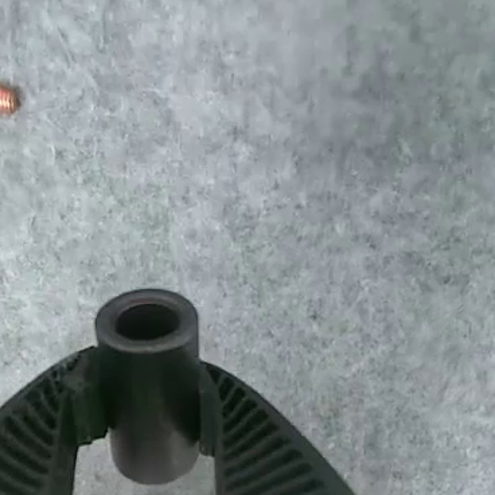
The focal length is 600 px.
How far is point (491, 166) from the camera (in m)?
0.245
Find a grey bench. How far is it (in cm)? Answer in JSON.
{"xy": [414, 154], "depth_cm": 24.4}
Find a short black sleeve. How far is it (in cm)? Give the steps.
Position in the image: (147, 423)
Edges: (142, 289), (166, 482)
Span in pixels = sqrt((166 - 142)^2 + (482 - 289)^2) = 194 px
Physical span: about 4.3 cm
Depth = focal length * physical span / span in pixels = 600 * 4.3 / 194 = 13.3 cm
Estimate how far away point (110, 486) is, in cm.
26.9
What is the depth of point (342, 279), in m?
0.253
